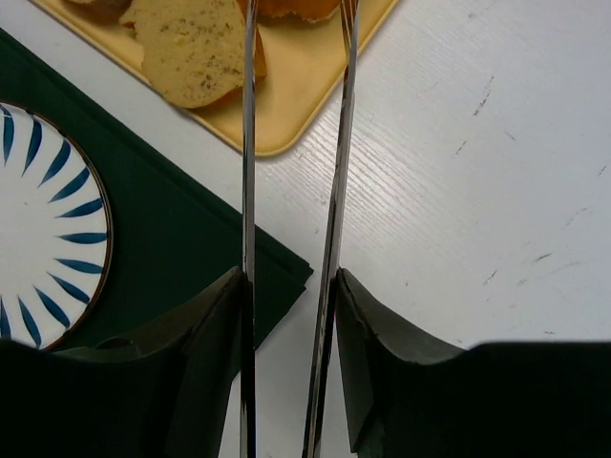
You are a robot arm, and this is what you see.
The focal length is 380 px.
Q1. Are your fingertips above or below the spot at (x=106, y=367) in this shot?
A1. above

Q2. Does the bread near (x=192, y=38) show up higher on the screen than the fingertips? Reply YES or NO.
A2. YES

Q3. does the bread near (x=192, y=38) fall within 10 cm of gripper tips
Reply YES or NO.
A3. NO

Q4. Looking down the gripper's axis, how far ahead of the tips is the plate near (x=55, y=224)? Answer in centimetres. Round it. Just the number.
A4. 10

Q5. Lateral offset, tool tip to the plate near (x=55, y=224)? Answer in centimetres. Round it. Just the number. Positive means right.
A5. -19

